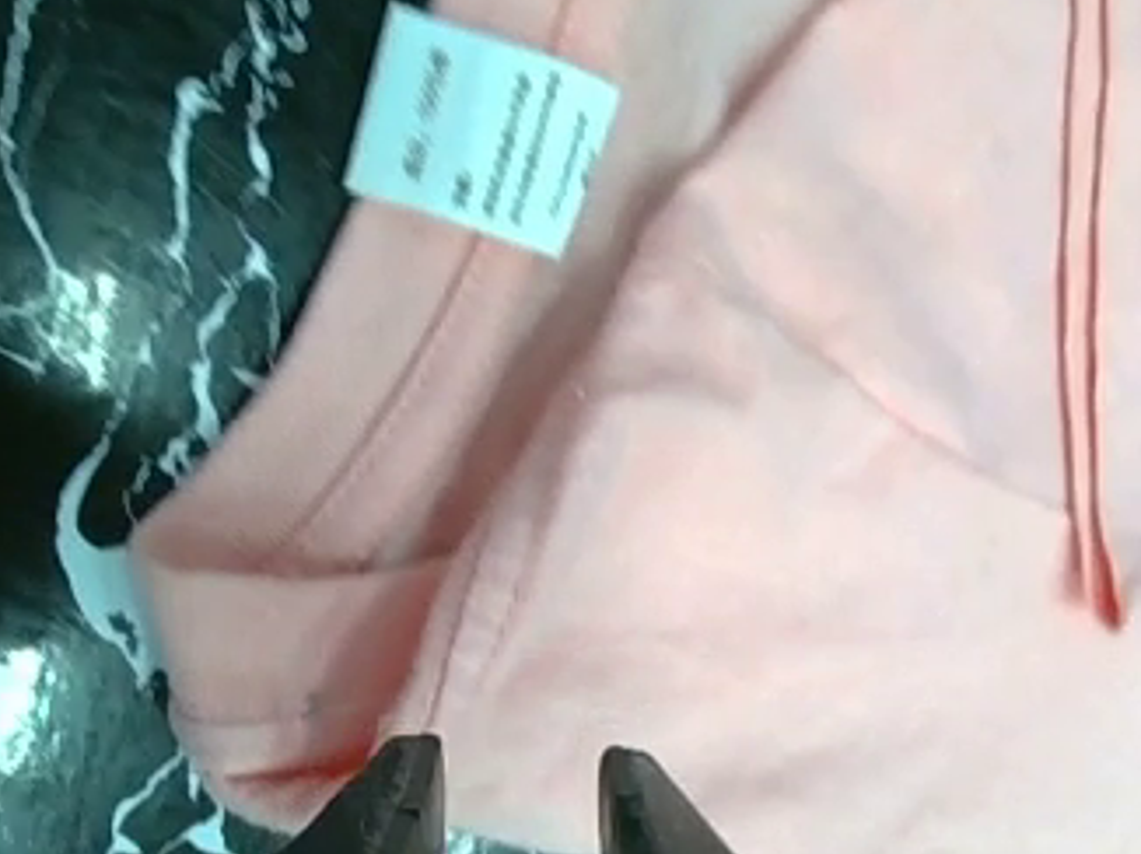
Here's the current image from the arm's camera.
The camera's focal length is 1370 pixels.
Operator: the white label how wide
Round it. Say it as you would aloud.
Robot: three centimetres
